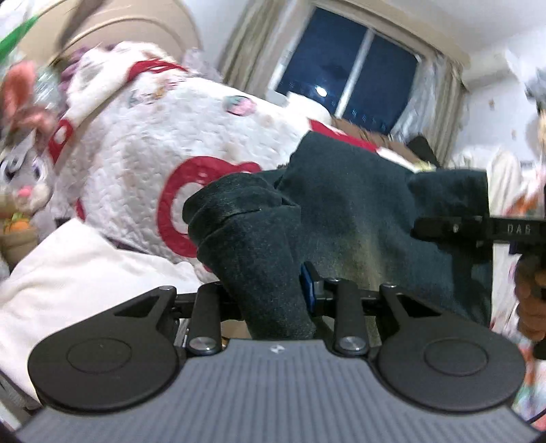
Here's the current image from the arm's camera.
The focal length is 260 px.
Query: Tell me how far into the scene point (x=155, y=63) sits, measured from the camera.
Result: 53.0 centimeters, roughly.
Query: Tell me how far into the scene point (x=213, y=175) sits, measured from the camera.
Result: 50.1 centimeters, roughly.
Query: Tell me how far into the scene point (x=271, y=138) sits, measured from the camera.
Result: 51.7 centimeters, roughly.
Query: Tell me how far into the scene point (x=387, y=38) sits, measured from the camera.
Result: 204.2 centimeters, roughly.
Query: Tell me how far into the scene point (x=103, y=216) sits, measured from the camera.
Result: 47.2 centimeters, roughly.
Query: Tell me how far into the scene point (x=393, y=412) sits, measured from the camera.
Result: 3.6 centimeters, roughly.
